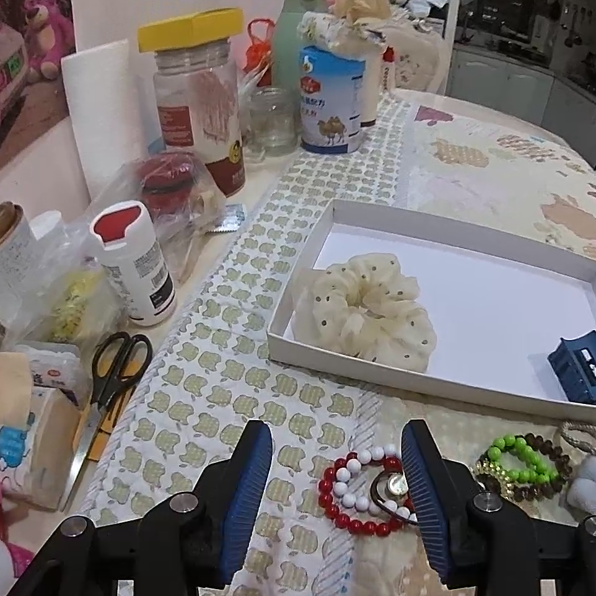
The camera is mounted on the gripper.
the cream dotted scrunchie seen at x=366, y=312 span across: 0.113 m
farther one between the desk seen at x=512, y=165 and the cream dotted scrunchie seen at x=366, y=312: the desk
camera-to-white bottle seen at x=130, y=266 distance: 0.273 m
